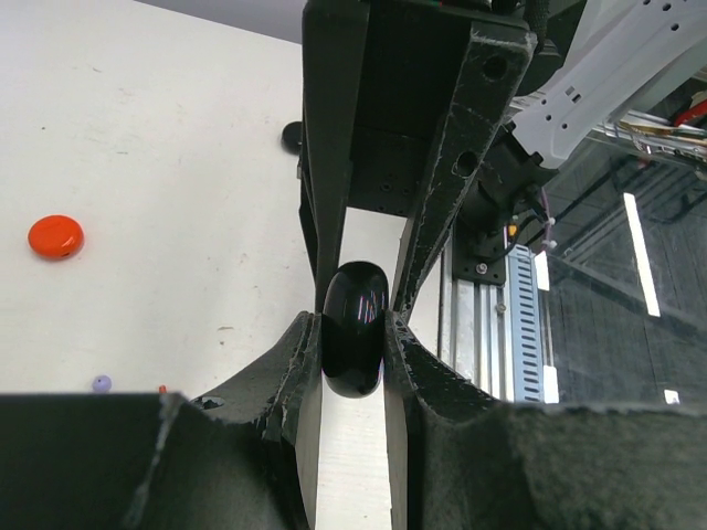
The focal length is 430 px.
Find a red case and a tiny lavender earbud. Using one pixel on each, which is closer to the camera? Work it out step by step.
Red case: at (55, 236), depth ~ 44.3 cm
Tiny lavender earbud: at (102, 383), depth ~ 40.0 cm
Compare the depths: 40.0 < 44.3
Answer: tiny lavender earbud
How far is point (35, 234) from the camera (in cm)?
44.0
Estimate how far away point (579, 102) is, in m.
0.41
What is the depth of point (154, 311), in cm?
44.6
